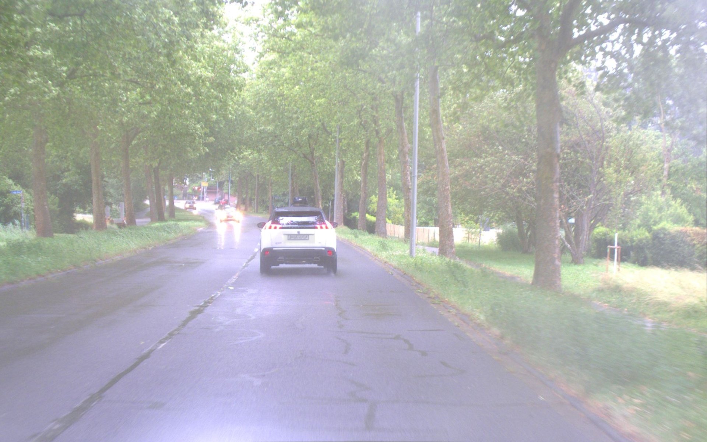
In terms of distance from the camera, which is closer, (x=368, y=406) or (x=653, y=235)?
(x=368, y=406)

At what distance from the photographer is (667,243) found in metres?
68.3

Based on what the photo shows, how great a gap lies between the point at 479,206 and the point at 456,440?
59.7 meters

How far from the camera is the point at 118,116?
2076 inches

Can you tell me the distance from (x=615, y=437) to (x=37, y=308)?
41.1ft

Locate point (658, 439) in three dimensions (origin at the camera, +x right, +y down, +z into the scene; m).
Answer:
(1.98, 1.43, 8.14)

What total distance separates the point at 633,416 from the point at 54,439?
13.2 feet

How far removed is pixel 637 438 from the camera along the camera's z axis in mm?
8392

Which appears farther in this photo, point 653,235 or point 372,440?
point 653,235

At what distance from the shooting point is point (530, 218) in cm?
7582

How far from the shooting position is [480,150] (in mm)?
64523

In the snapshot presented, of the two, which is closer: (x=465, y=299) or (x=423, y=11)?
(x=465, y=299)

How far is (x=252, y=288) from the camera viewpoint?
2488 centimetres

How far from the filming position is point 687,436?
318 inches

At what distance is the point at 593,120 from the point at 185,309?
46.0 m

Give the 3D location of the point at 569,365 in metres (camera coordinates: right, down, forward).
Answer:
(1.98, 1.34, 11.43)

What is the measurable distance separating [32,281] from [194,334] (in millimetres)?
9736

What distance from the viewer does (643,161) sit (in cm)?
6387

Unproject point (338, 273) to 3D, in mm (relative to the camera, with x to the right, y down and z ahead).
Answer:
(-269, 1249, 27818)

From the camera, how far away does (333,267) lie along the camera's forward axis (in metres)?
28.1

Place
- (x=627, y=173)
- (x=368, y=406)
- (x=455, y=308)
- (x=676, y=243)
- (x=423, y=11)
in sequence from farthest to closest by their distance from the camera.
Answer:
(x=676, y=243)
(x=627, y=173)
(x=423, y=11)
(x=455, y=308)
(x=368, y=406)

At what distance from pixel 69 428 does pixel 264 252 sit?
19163mm

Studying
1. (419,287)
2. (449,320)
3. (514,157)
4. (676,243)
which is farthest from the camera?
(676,243)
